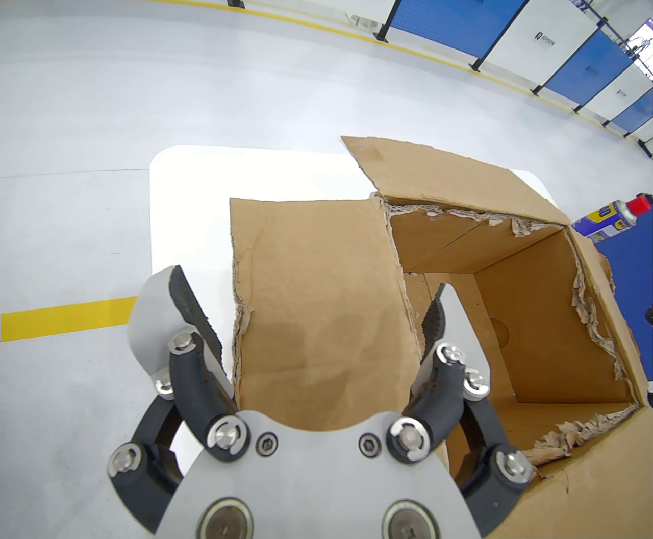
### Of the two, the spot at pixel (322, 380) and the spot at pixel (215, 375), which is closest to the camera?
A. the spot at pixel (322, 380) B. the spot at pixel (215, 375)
B

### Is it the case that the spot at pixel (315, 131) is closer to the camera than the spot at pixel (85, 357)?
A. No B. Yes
A

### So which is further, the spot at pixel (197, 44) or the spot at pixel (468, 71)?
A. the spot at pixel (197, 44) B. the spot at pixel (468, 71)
B

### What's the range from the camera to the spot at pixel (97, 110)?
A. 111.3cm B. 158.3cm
A

